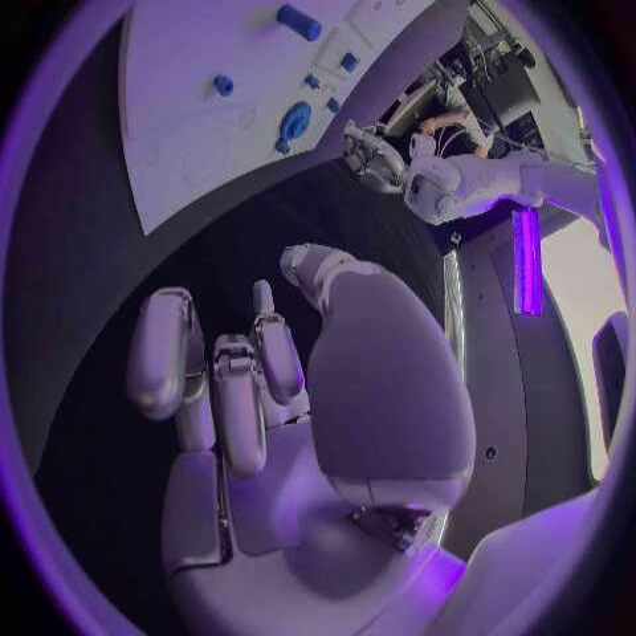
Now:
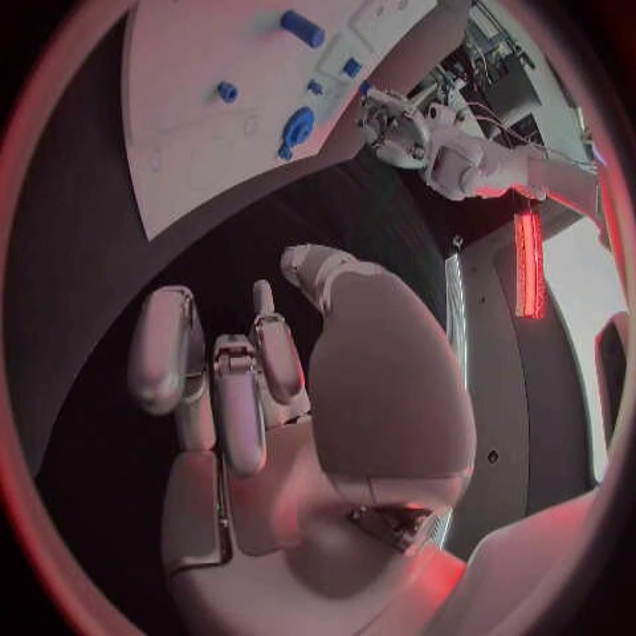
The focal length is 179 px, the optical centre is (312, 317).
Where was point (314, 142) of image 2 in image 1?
[311, 137]
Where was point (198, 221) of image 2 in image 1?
[195, 216]
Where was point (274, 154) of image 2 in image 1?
[272, 148]
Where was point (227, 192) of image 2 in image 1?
[224, 187]
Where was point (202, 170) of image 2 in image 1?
[198, 164]
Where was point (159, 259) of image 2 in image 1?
[156, 253]
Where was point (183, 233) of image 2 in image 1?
[180, 228]
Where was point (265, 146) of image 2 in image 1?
[262, 140]
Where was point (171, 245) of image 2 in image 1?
[168, 240]
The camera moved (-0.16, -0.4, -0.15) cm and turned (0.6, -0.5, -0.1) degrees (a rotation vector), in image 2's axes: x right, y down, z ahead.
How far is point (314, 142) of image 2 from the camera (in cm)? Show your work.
Match in image 1: (311, 137)
Lens distortion: small
Without the rotation = (311, 137) rotated by (-0.6, 0.5, 0.1) degrees = (313, 141)
Shift in x = 313 - 314 = -1 px, too small to triangulate
Depth by eye ~ 31.4 cm
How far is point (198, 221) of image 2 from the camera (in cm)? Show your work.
Match in image 1: (195, 216)
Lens distortion: too large to triangulate
Depth by eye ~ 23.0 cm
